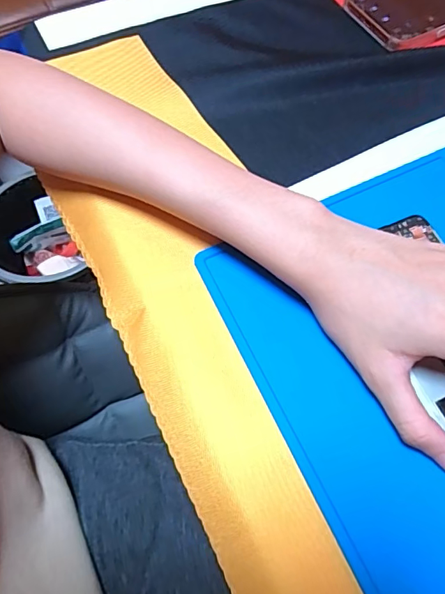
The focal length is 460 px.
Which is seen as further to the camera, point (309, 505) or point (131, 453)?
point (131, 453)

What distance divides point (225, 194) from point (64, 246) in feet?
2.596

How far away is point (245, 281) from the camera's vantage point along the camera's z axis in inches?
10.68

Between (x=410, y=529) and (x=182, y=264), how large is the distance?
0.578ft

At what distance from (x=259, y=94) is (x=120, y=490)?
1.050 ft

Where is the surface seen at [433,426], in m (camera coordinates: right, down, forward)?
(0.101, 0.061, 0.222)

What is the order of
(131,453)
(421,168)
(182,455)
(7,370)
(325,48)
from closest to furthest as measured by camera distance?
(182,455), (421,168), (325,48), (131,453), (7,370)

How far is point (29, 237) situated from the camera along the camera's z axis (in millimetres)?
874

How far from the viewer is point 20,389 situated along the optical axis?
49.4cm

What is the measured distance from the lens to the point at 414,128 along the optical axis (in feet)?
1.041

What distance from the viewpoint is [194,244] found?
0.280 meters

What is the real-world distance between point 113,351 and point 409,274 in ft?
1.173

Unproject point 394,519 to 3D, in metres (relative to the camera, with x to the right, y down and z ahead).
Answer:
(0.081, 0.103, 0.225)

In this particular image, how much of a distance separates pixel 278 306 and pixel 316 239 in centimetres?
5.0

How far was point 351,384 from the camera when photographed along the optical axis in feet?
0.804

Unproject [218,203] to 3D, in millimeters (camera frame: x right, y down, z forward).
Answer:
(-2, -50, 240)

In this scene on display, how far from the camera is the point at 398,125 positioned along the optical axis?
317 mm

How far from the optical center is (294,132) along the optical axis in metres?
0.315

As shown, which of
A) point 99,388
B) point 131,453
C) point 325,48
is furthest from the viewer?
point 99,388

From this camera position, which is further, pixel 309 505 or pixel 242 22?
pixel 242 22

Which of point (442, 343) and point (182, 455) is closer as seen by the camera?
point (442, 343)

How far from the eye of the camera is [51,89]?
0.272 meters

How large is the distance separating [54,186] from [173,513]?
24.2 centimetres
